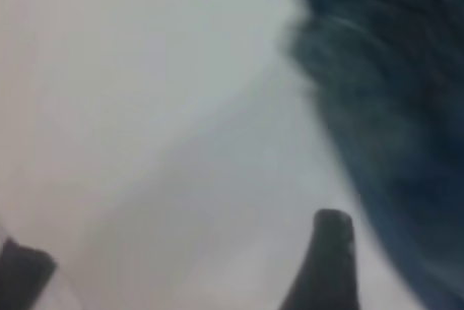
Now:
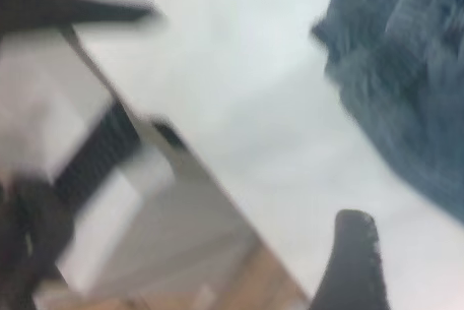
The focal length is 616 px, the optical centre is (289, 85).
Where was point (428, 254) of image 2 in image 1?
out of view
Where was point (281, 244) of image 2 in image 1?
out of view
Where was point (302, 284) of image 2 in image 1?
out of view
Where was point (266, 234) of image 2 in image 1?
out of view
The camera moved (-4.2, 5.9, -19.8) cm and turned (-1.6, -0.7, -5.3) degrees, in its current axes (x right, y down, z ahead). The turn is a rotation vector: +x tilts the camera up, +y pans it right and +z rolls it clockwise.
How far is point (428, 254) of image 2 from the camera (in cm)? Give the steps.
Match in image 1: out of view, so can't triangulate
Depth by eye ≈ 42.7 cm
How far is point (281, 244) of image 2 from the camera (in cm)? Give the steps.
Match in image 1: out of view, so can't triangulate
Depth by eye ≈ 50.8 cm
